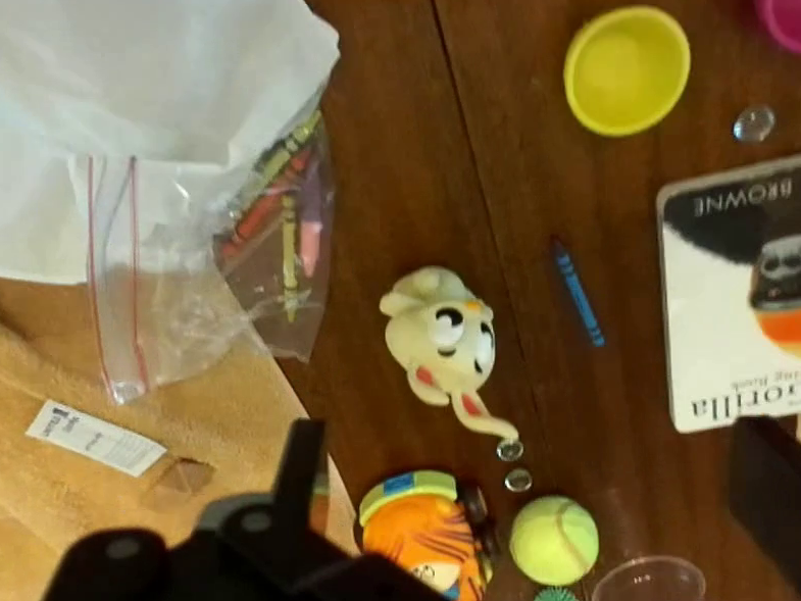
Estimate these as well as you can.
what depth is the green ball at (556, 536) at 51.5 cm
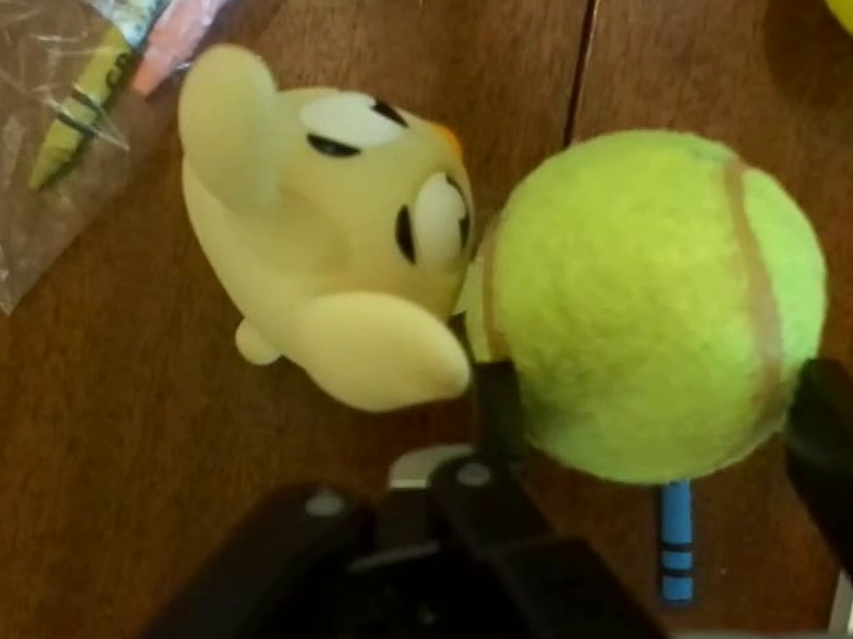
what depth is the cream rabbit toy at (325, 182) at 16.2 cm
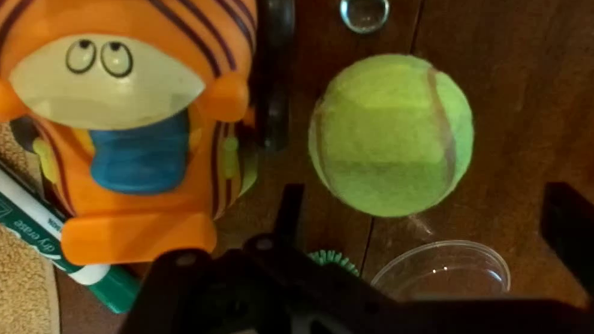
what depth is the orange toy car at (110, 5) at 10.9 cm
